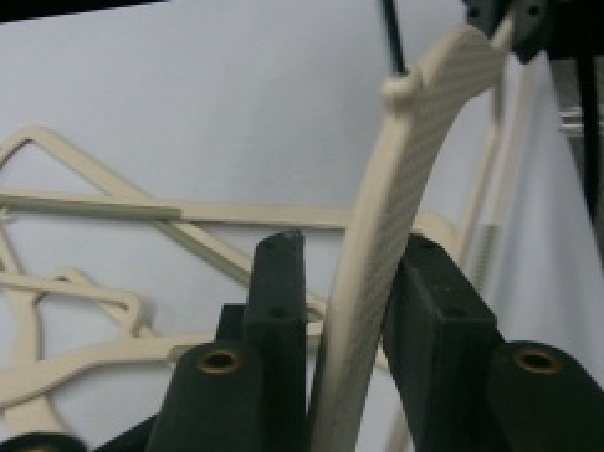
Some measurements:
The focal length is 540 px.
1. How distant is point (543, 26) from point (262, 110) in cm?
About 19.9 cm.
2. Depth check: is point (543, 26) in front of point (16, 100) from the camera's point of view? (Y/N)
Y
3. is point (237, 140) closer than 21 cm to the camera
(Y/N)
N
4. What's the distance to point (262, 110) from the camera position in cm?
33.8 cm from the camera.
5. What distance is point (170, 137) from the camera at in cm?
The depth is 33.7 cm.
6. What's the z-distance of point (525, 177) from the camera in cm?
The camera is 26.7 cm from point (525, 177).
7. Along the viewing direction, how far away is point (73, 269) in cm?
The depth is 28.1 cm.
